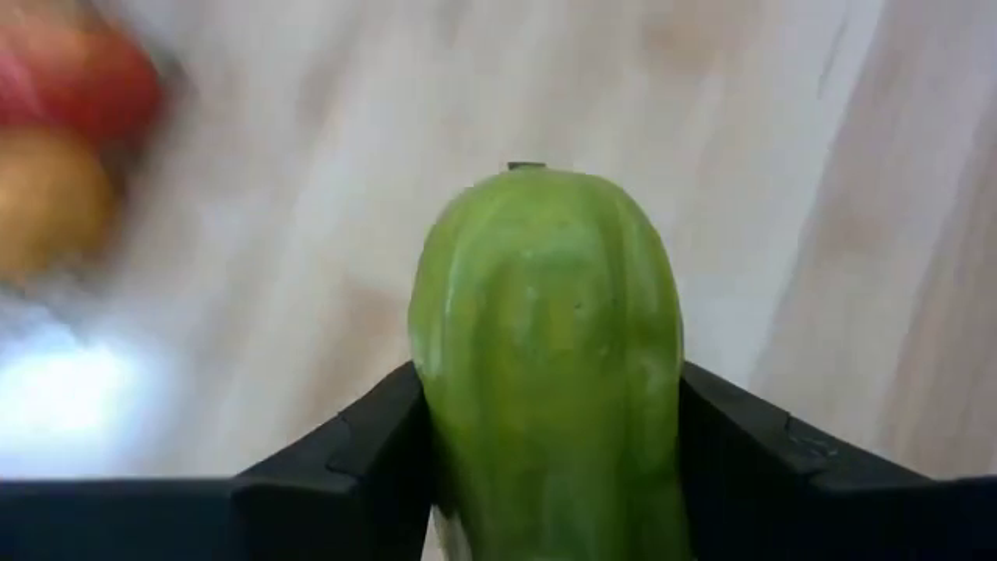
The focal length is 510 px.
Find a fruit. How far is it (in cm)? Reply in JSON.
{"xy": [546, 320], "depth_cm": 7.4}
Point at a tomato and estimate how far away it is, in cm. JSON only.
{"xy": [78, 72], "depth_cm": 23.3}
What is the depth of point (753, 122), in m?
0.21
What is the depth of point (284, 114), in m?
0.27
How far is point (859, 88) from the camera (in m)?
0.20
